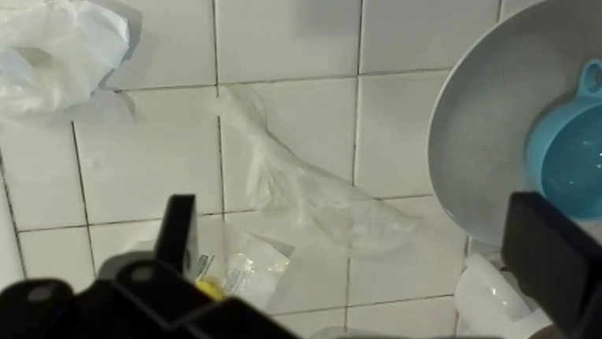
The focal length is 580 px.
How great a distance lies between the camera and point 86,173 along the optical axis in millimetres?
434

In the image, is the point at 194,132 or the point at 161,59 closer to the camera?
the point at 161,59

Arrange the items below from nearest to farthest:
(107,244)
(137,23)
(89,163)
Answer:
(137,23), (89,163), (107,244)

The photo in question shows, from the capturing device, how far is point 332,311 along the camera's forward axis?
54.1cm

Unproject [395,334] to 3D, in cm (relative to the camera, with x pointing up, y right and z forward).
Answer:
(-15.6, 8.8, 56.8)

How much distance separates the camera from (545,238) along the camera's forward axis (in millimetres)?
146

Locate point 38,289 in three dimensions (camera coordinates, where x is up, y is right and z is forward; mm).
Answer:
(-22, -49, 104)

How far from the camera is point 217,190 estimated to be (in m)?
0.465

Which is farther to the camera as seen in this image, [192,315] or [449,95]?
[449,95]

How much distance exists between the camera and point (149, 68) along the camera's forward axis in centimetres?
41.1

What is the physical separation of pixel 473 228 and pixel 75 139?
33.0 centimetres

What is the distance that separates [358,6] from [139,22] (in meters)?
0.161

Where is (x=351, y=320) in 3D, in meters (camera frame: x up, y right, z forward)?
(-0.140, 0.046, 0.551)

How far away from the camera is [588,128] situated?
19.43 inches

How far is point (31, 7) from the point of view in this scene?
1.193 feet

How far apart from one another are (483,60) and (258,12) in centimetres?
17.6

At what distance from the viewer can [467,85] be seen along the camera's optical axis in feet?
1.501

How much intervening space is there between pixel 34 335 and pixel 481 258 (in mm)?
493

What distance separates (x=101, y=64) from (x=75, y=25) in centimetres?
3.0

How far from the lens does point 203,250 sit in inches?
19.11

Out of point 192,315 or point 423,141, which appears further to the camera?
point 423,141

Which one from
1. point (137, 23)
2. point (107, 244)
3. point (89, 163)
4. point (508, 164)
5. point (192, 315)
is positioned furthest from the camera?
point (508, 164)

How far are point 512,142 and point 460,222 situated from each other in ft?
0.264
